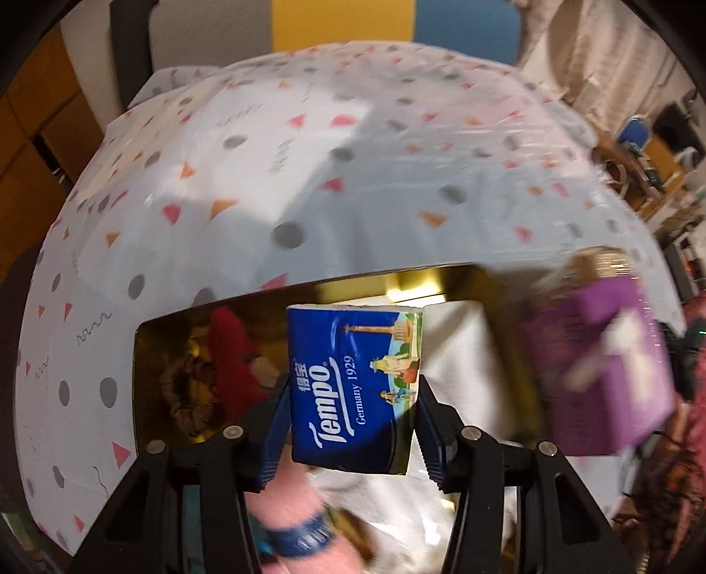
farther from camera: the blue tissue pack or the gold tray?
A: the gold tray B: the blue tissue pack
Answer:
A
How wide is the blue tissue pack, so I know how far to open the claw?
A: 4.6cm B: 1.8cm C: 2.9cm
Answer:
A
distance from the gold tray @ column 446, row 276 to the blue tissue pack @ column 355, row 389?
A: 6.7cm B: 27.3cm C: 13.5cm
Answer:
C
